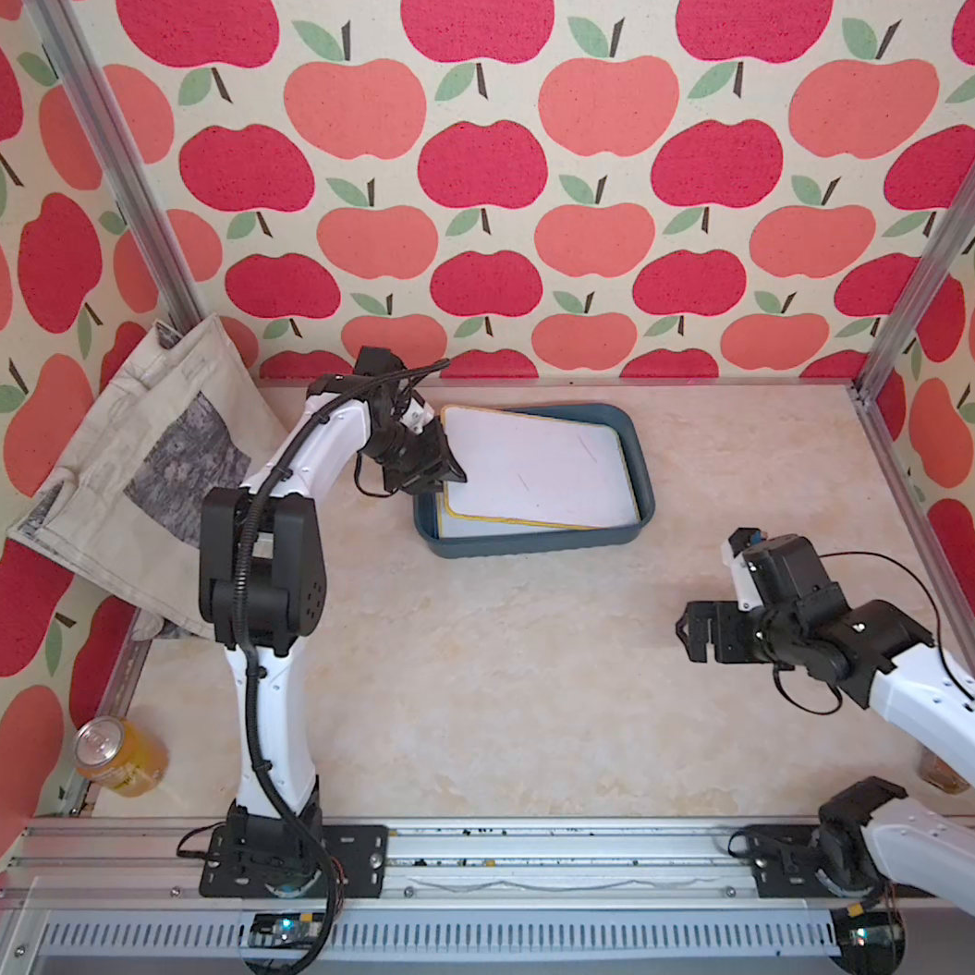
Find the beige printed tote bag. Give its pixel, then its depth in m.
(197, 428), 0.906 m
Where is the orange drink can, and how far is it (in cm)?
(132, 759), 74.1 cm
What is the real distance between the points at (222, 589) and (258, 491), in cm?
8.6
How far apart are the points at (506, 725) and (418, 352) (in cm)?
66.0
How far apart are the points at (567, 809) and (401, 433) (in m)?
0.487
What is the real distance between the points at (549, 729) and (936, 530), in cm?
71.5
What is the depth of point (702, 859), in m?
0.771
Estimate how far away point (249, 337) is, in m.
1.192
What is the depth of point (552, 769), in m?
0.822
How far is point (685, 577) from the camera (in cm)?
98.6
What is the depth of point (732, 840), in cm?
73.9
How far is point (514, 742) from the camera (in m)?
0.842
